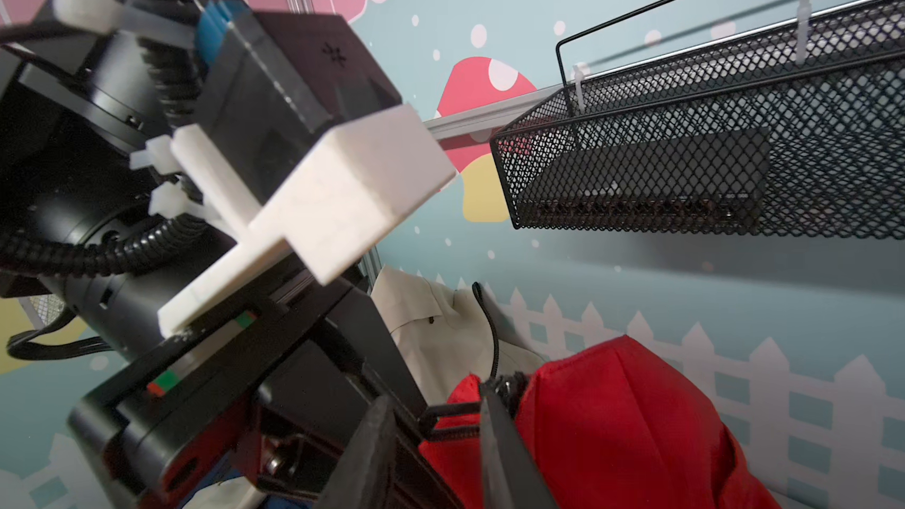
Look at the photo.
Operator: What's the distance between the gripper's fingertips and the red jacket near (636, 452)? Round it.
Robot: roughly 3 in
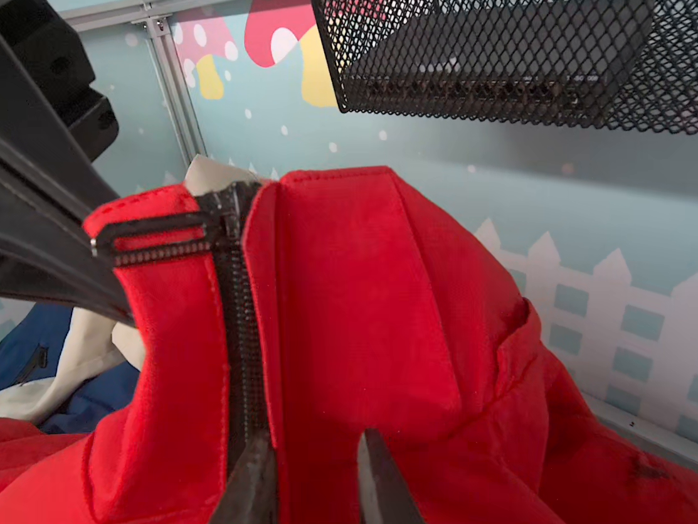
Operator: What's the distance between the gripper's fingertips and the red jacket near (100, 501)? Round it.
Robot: roughly 2 in
